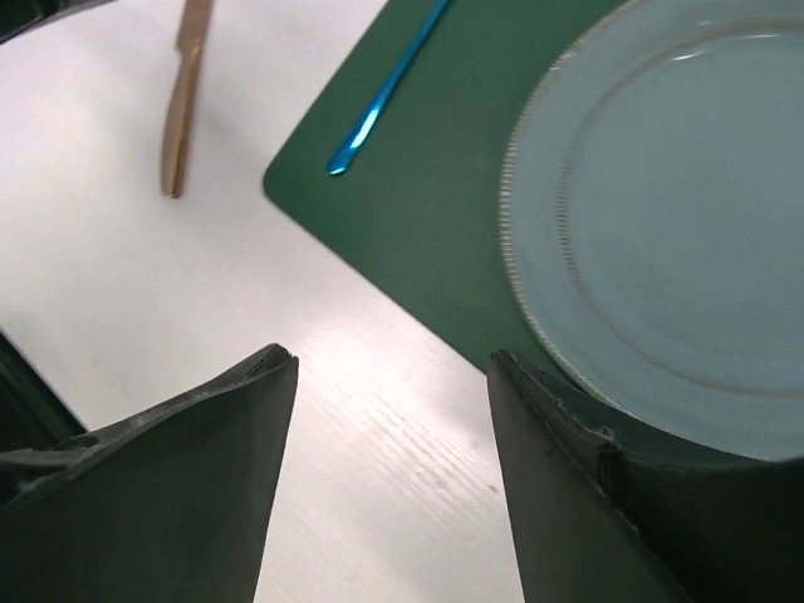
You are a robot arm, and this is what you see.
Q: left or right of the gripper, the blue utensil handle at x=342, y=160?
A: Left.
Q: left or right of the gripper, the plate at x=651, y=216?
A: Right.
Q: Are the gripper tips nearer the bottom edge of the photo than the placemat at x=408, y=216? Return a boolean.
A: True.
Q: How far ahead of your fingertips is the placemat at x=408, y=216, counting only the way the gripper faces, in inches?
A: Approximately 5.1 inches.
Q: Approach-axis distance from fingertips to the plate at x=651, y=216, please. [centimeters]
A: Approximately 9.7 centimeters.
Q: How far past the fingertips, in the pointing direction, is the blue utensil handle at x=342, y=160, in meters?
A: Approximately 0.165 meters.
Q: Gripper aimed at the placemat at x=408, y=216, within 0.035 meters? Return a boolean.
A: False
